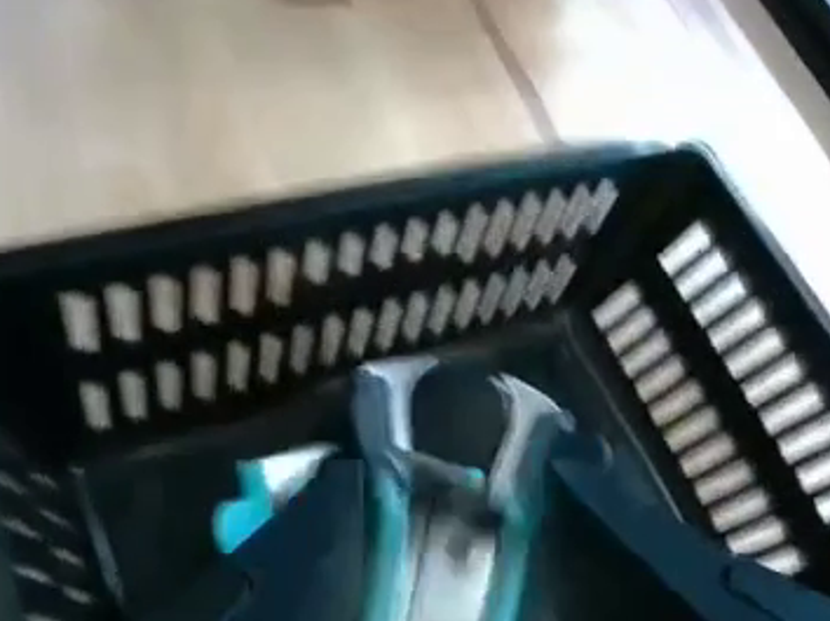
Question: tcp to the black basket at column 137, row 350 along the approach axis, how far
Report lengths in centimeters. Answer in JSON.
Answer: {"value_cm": 3.0}

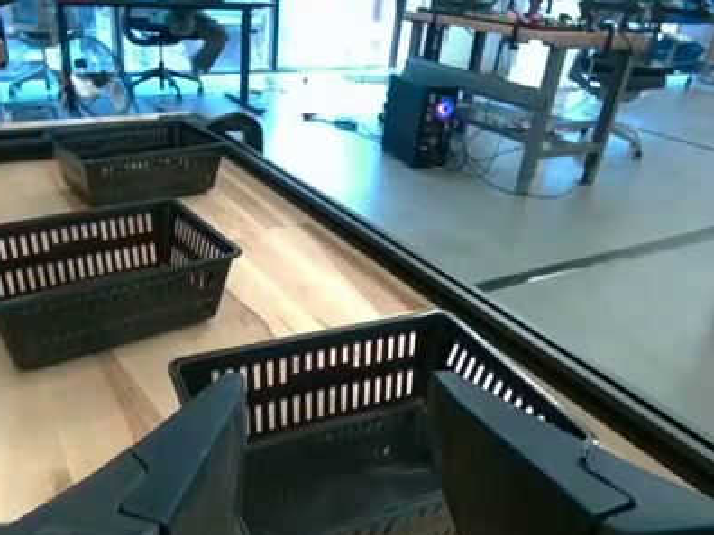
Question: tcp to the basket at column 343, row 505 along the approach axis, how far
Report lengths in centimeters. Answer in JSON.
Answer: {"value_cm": 12.5}

